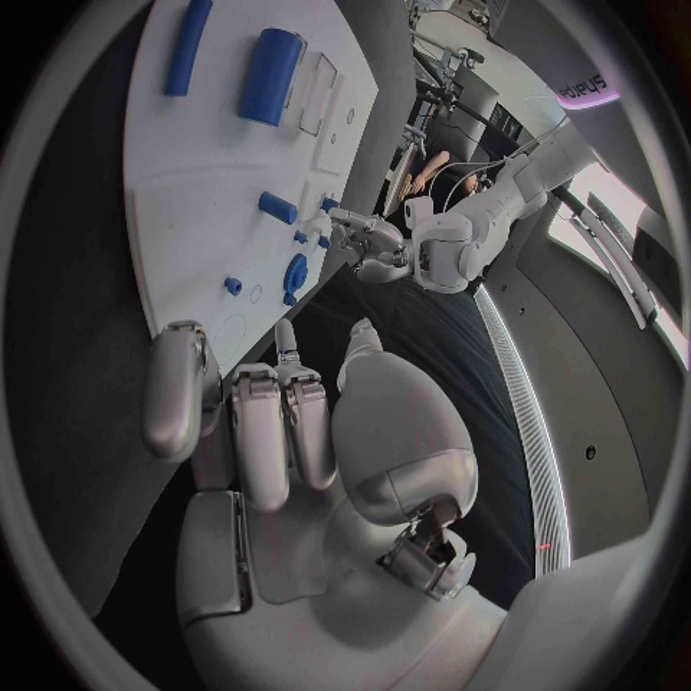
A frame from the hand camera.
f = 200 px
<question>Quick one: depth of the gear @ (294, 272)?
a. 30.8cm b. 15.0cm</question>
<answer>a. 30.8cm</answer>
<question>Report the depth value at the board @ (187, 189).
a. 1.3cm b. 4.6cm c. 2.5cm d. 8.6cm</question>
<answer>d. 8.6cm</answer>
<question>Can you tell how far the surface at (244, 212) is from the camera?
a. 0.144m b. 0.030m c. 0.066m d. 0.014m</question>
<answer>a. 0.144m</answer>
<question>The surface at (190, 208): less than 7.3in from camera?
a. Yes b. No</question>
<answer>a. Yes</answer>
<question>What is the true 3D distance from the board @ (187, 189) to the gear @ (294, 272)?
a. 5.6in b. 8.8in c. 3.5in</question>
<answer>b. 8.8in</answer>
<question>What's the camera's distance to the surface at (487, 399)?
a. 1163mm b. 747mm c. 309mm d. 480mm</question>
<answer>a. 1163mm</answer>
